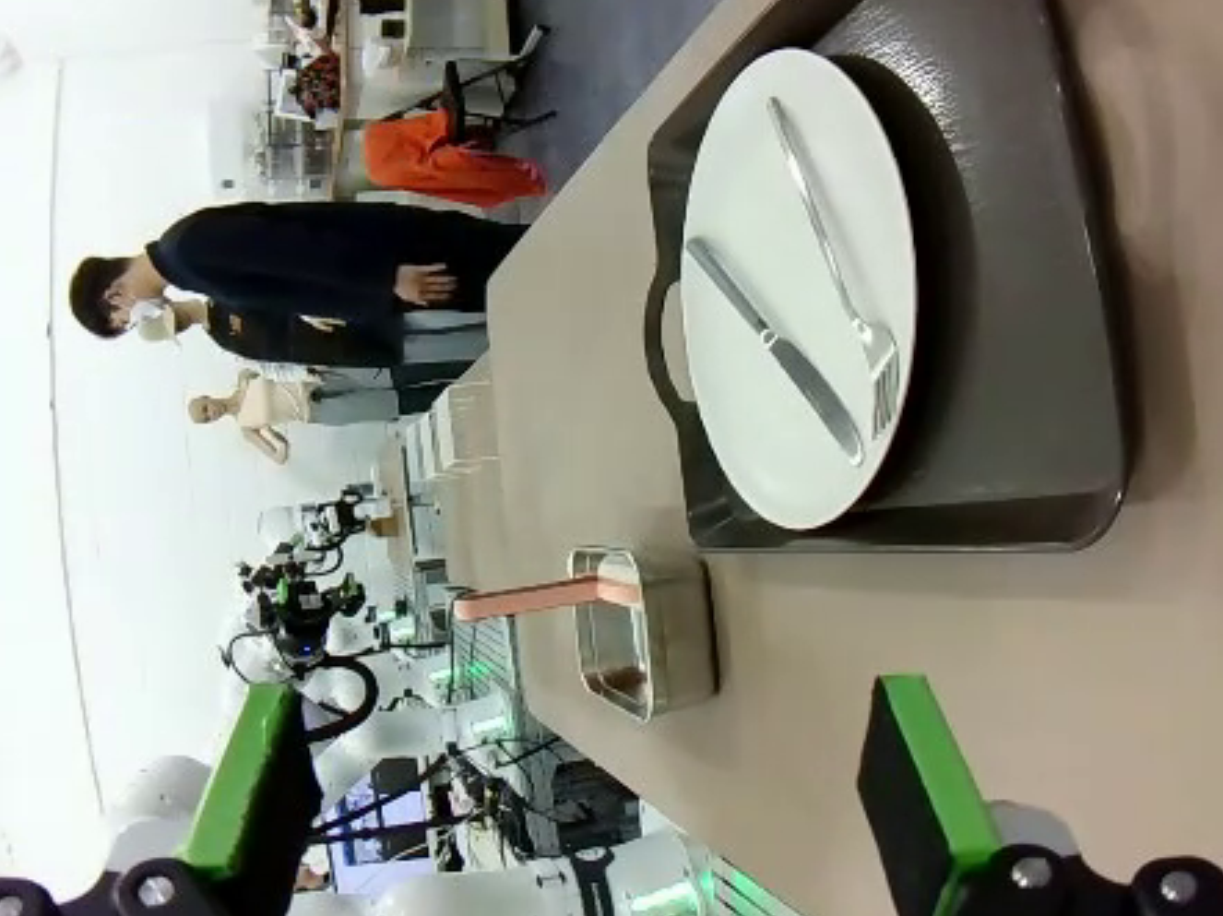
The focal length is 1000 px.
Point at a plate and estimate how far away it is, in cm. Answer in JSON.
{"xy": [773, 444], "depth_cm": 56.6}
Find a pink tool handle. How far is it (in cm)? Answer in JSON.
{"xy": [576, 590], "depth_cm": 74.2}
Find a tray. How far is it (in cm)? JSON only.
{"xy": [925, 1], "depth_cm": 41.6}
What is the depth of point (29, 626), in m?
3.822
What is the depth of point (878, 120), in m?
0.430
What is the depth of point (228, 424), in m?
4.313
